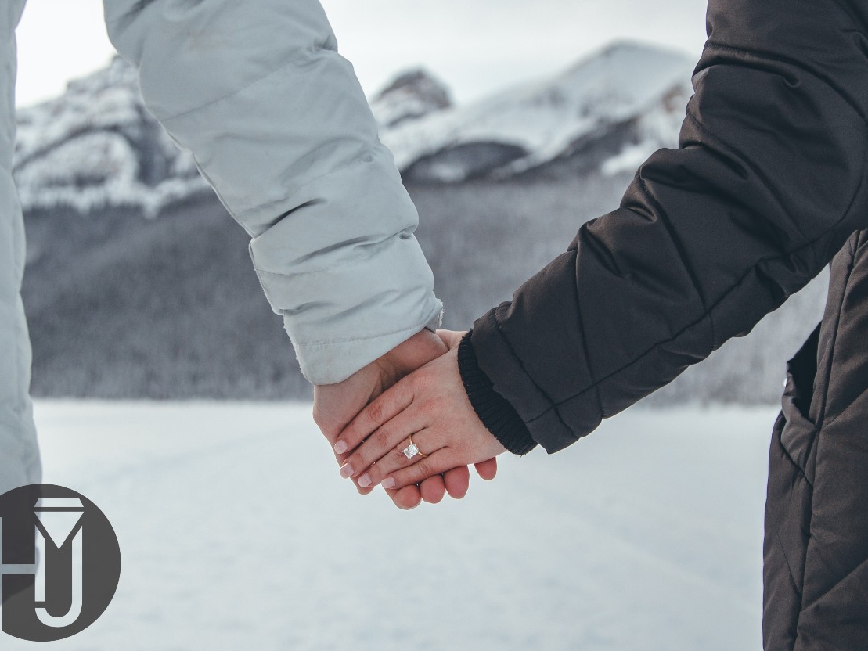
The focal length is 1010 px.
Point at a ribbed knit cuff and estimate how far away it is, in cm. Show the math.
Pixel: (491, 403)
Opposite edges: (457, 347), (523, 454)
Size in the image = √((523 − 457)² + (454 − 347)²) = 126 px
Actual size ≈ 9.3 cm
Depth = focal length × actual size / size in the image = 1010 × 9.3 / 126 = 74.5 cm
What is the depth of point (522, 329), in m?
0.690
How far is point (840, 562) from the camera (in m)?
0.592
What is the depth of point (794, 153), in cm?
60.7
